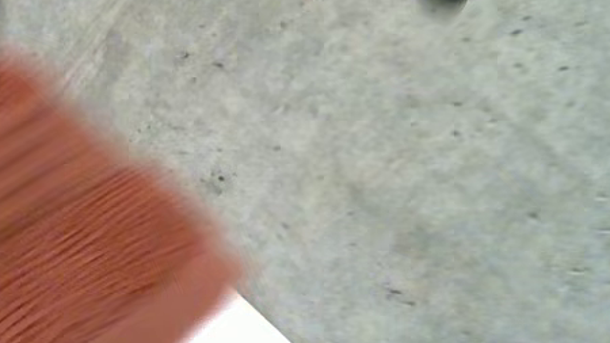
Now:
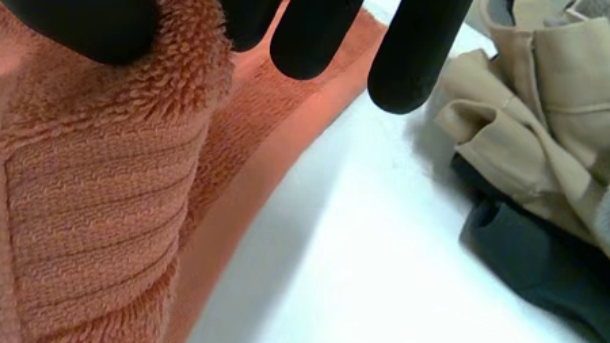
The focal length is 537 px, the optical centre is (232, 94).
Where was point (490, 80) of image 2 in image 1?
out of view
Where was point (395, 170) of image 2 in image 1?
out of view
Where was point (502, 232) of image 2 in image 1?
out of view
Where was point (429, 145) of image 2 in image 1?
out of view
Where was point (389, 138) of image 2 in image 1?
out of view
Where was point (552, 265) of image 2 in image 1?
out of view
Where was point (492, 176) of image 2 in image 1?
out of view
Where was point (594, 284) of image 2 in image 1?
out of view
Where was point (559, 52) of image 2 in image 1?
out of view
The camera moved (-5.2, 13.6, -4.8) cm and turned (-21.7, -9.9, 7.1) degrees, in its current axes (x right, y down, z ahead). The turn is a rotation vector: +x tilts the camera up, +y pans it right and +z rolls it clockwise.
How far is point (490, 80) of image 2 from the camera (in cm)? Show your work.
Same point in image 1: out of view, so can't triangulate
Depth by eye ≈ 25.0 cm
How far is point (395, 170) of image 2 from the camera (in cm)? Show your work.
Same point in image 1: out of view, so can't triangulate
Depth by eye ≈ 25.9 cm
